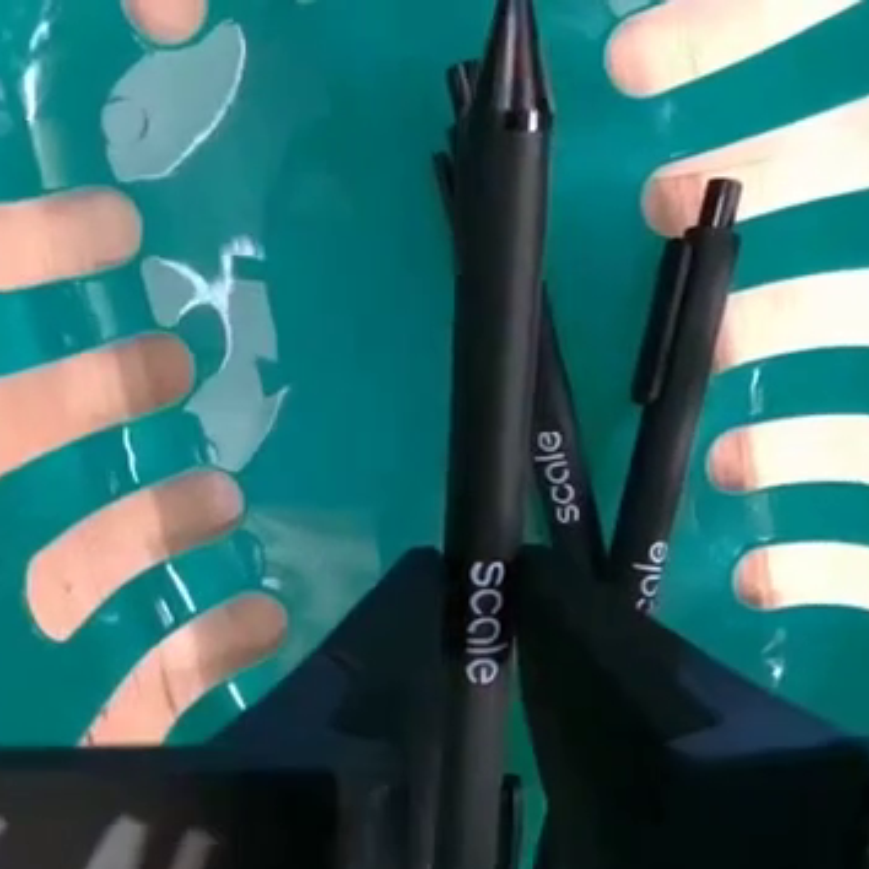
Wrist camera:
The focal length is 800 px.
1. does the black pen at pixel (x=487, y=369) fall within 80 millimetres of gripper tips
(Y/N)
Y
